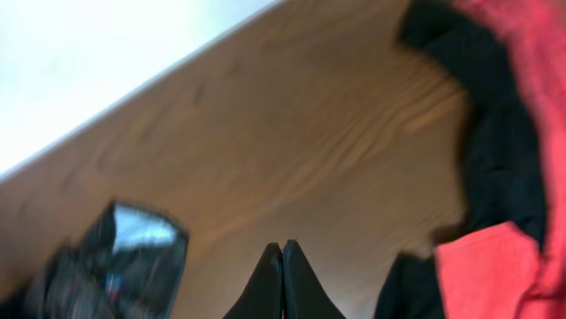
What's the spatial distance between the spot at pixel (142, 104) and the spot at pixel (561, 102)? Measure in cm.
67.9 cm.

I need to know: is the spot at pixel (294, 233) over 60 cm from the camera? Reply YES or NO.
NO.

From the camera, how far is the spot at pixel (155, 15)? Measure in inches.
18.0 in.

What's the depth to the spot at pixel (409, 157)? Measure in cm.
44.6 cm.

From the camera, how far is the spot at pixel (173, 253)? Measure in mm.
498 mm.

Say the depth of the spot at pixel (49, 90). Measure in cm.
48.6 cm.

